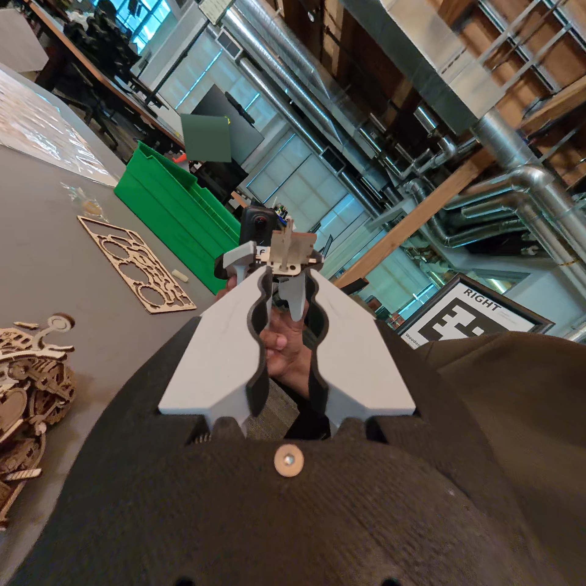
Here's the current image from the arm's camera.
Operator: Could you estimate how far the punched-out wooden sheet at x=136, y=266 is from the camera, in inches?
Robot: Its depth is about 13.2 in.
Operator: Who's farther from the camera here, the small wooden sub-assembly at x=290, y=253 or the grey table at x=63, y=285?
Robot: The grey table sits farther back.
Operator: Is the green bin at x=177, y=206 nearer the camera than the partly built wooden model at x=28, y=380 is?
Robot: Nope.
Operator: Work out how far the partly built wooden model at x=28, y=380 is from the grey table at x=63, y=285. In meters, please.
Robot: Roughly 0.141 m.
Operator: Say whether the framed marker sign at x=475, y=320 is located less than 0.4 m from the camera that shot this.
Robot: Nope.
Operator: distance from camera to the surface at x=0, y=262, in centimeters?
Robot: I'd say 20.0 cm.
